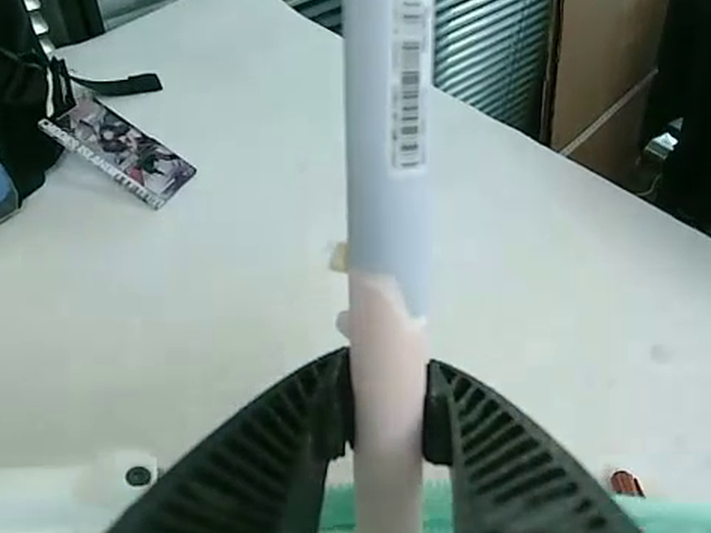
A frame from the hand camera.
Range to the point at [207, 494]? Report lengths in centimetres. 9.4 centimetres.
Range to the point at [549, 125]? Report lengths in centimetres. 117.8 centimetres.
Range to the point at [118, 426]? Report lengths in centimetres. 38.3 centimetres.
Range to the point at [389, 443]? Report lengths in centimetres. 13.0 centimetres.
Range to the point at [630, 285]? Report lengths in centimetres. 44.2 centimetres.
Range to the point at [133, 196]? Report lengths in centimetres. 51.0 centimetres.
